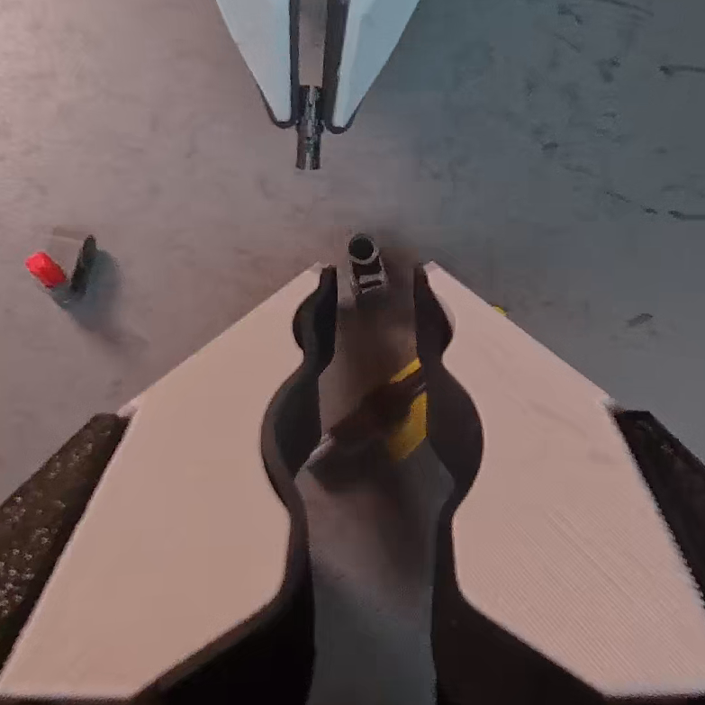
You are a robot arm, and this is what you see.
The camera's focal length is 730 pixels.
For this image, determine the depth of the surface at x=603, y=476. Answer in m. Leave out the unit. 0.085
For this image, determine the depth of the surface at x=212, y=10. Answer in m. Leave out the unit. 0.173
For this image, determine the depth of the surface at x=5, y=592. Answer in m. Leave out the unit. 0.074
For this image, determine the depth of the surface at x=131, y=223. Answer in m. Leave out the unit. 0.162
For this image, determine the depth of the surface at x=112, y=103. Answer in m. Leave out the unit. 0.168
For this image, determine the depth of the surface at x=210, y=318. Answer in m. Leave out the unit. 0.158
